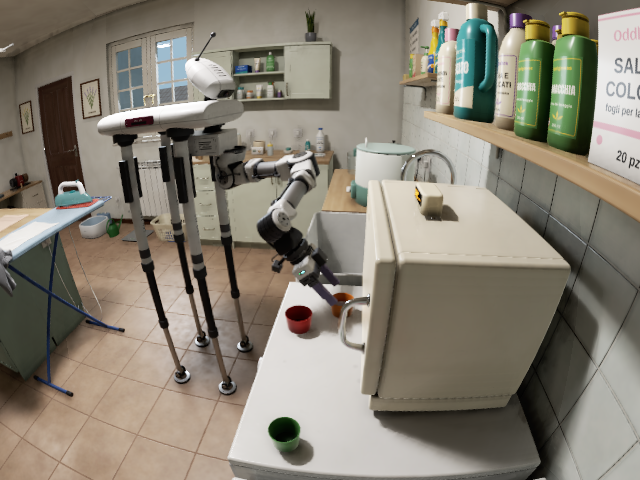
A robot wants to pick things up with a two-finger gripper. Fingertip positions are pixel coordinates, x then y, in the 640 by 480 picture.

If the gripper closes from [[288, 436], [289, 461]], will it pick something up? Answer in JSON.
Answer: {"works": true}

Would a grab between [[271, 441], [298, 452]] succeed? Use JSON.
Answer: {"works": false, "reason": "blocked"}

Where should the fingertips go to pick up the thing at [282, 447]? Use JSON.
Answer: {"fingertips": [[284, 438], [292, 460]]}

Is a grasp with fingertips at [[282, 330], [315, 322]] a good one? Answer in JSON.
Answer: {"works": false, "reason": "blocked"}

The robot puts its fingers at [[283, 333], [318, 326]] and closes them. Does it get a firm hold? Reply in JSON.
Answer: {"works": true}

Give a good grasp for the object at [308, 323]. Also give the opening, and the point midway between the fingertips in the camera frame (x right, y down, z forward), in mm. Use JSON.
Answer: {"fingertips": [[281, 329], [317, 328]], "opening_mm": 90, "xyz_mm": [-50, 217, 787]}

